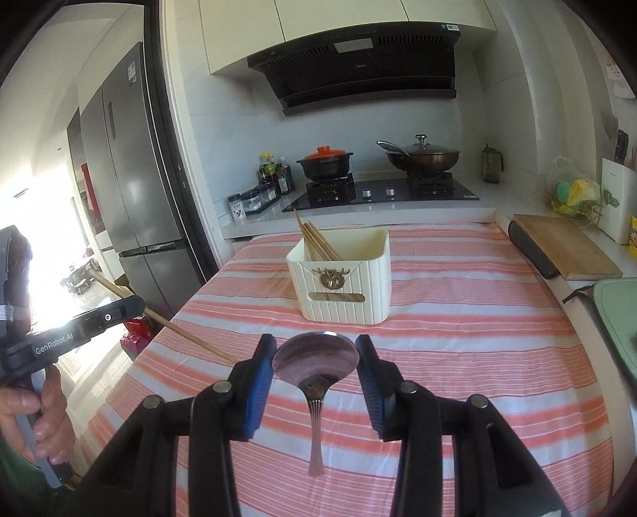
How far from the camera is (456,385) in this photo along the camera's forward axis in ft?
0.859

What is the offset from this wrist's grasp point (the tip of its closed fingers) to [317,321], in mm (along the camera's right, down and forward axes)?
(4, 47, 309)

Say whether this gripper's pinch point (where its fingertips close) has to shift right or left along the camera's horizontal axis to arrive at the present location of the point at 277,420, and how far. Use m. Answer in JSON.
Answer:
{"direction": "left", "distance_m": 0.049}

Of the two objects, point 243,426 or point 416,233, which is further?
point 416,233

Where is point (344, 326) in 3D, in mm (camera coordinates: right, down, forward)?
(53, 88, 412)

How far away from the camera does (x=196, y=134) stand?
0.767 meters

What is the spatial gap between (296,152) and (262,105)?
14.43 inches

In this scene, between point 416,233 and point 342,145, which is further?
point 342,145

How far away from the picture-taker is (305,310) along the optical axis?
0.438m

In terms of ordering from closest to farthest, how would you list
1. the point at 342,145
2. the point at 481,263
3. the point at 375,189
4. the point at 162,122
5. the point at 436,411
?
the point at 436,411
the point at 481,263
the point at 162,122
the point at 375,189
the point at 342,145

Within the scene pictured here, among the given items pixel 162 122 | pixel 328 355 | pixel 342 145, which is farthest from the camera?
pixel 342 145

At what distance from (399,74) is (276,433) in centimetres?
129.6

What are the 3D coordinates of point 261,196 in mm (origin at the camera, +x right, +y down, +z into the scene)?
(-239, -360, 1062)

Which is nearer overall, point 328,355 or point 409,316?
point 328,355

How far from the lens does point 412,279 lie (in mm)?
483

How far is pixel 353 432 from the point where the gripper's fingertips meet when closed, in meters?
0.198

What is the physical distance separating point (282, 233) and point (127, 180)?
2.893 feet

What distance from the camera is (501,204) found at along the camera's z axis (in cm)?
62.8

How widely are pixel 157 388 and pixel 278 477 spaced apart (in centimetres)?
28.2

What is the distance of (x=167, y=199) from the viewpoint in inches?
34.47

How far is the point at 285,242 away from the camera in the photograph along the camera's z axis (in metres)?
0.794

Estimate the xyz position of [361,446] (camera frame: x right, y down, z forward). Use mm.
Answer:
(54, 198, 229)

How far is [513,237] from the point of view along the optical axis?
48.4 cm

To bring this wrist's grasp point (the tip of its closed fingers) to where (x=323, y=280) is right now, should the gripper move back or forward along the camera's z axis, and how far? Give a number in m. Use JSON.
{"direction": "forward", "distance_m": 0.254}

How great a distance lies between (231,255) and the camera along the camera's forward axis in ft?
3.291

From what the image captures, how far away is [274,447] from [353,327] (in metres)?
0.234
